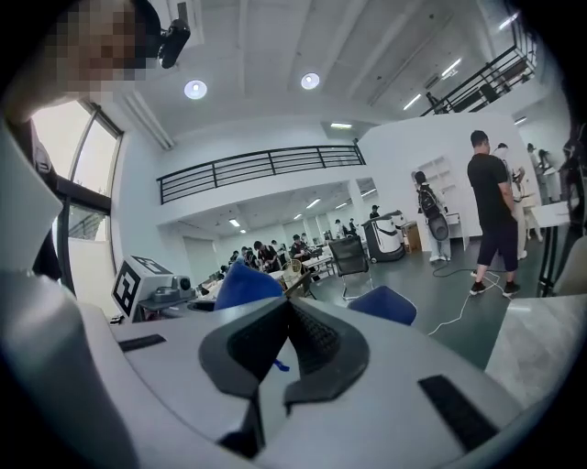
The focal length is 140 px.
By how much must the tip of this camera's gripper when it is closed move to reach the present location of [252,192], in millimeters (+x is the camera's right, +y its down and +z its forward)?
(-929, -978, 3123)

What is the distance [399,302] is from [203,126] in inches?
211.16

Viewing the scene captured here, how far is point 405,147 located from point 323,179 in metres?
2.458

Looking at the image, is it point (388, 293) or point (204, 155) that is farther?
point (204, 155)

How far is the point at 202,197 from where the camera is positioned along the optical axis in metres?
2.918

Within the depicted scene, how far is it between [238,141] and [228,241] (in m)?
4.368

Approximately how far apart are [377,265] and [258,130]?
5.120m

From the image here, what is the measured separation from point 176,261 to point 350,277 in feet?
14.749

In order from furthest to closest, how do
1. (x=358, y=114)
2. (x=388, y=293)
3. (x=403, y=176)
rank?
(x=358, y=114), (x=403, y=176), (x=388, y=293)

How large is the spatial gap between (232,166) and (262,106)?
7.782 ft

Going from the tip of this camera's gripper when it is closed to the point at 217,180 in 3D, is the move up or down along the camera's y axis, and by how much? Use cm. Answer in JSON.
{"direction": "up", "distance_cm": 133.7}

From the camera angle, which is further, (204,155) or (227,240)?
(227,240)

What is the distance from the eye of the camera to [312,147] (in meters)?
3.919

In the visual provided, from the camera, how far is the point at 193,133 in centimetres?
311.8

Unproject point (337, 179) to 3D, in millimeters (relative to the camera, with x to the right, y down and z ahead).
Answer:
(1395, -1551, 3880)

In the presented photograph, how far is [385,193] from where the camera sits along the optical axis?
3.815 meters

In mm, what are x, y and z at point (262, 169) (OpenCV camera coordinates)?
(-771, -1653, 3530)

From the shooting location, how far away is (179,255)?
10.887 feet

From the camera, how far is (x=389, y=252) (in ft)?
9.468

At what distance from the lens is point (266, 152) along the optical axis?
3545 millimetres

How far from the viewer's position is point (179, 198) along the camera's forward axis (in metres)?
2.771

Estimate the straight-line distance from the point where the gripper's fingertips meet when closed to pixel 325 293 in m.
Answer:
2.791

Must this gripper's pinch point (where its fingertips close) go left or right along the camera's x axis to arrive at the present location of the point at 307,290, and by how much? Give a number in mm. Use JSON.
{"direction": "right", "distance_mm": 255}

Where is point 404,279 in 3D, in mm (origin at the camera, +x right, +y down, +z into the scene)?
(1925, 839, 1908)

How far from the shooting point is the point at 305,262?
144.10 inches

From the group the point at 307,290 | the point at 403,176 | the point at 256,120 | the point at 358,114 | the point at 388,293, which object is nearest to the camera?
the point at 388,293

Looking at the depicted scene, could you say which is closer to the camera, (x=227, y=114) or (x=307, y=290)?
(x=307, y=290)
